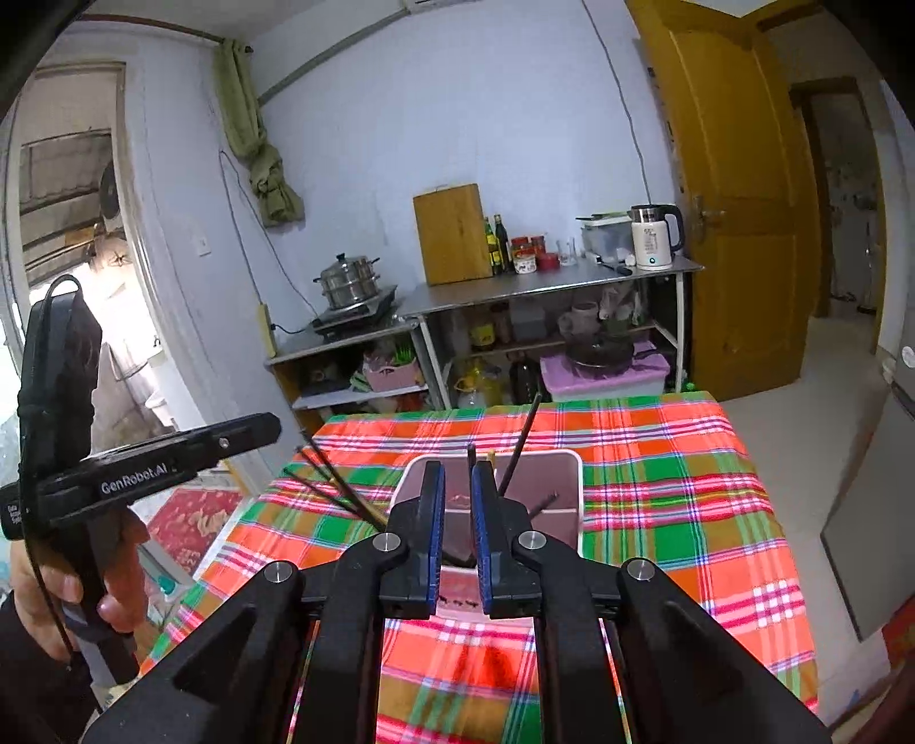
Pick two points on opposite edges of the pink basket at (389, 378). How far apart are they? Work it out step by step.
Physical span ~ 23.1 cm
Opposite edges: (367, 381), (421, 371)
Apparent span = sqrt((421 - 367)**2 + (381 - 371)**2) = 55 px
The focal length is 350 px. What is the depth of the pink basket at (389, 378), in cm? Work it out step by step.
Depth = focal length * physical span / apparent span = 350 * 23.1 / 55 = 147.0 cm
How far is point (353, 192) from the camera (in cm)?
149.4
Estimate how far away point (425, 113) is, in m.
1.277
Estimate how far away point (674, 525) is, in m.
0.298
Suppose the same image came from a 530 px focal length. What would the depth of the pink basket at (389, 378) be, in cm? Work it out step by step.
Depth = focal length * physical span / apparent span = 530 * 23.1 / 55 = 222.6 cm
